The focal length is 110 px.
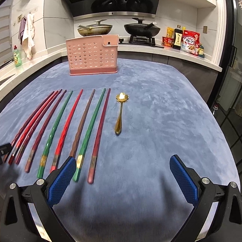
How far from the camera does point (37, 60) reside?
584 millimetres

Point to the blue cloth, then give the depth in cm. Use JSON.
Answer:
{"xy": [160, 130], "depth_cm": 20.1}

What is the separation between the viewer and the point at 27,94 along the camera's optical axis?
0.30 meters

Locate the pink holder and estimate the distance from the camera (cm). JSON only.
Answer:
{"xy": [91, 55], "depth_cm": 34.4}

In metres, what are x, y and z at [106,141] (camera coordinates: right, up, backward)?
(-0.024, -0.032, -0.183)

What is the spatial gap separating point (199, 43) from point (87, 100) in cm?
116.4

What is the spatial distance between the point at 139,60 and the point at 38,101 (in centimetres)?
52.2

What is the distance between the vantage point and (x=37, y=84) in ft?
1.18

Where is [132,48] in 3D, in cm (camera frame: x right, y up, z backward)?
(7.5, 49.0, -66.8)

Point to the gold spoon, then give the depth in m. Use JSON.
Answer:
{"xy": [120, 113], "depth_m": 0.231}

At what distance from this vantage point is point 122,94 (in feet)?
0.86

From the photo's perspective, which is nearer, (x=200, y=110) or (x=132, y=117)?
(x=132, y=117)

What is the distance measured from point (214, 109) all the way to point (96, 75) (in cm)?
138.6

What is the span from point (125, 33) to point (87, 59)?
1038mm

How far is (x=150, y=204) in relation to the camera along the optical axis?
0.11 meters

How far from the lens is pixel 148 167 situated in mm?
151

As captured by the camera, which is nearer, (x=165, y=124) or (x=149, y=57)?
(x=165, y=124)

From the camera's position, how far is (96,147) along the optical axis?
17.0 cm

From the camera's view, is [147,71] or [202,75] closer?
[147,71]

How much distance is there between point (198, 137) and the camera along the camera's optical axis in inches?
7.48

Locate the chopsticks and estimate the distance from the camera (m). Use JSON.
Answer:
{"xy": [64, 130], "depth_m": 0.189}
